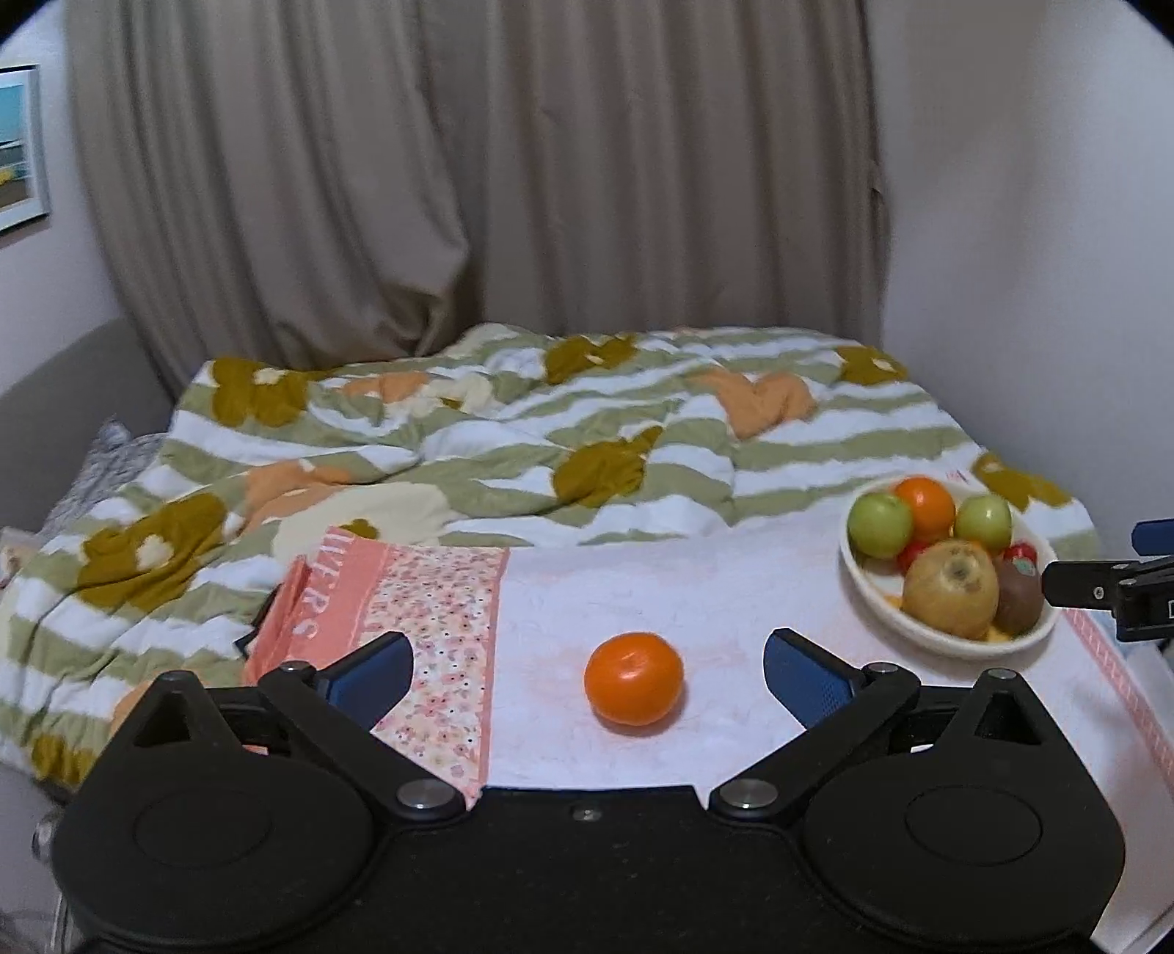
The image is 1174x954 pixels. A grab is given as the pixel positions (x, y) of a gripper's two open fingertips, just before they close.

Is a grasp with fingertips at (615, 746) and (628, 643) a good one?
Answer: Yes

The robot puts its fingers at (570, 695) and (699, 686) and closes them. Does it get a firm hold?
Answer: Yes

